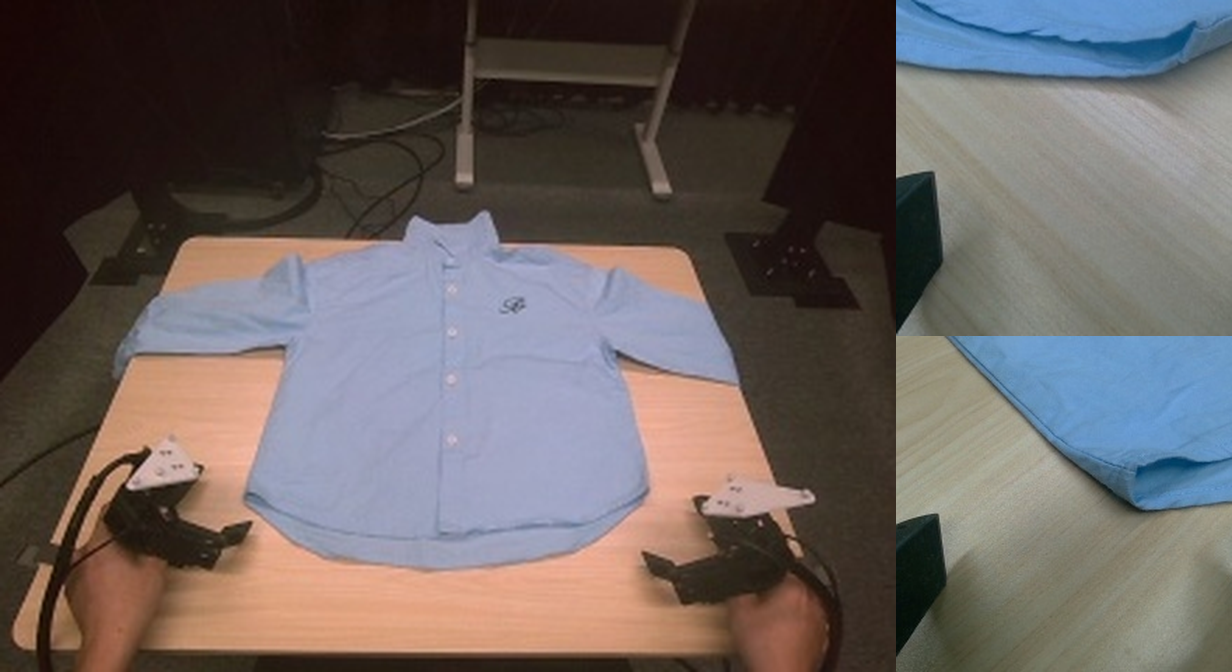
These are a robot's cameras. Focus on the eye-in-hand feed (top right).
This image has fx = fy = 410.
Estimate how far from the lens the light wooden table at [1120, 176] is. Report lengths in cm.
10.1 cm or so.

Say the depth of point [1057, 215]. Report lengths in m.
Close to 0.098 m.

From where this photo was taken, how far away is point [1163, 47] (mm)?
111 mm or so.

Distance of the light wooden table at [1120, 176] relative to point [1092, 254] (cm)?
Straight line: 2.1 cm.

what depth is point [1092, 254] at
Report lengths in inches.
Somewhere near 3.7 in.

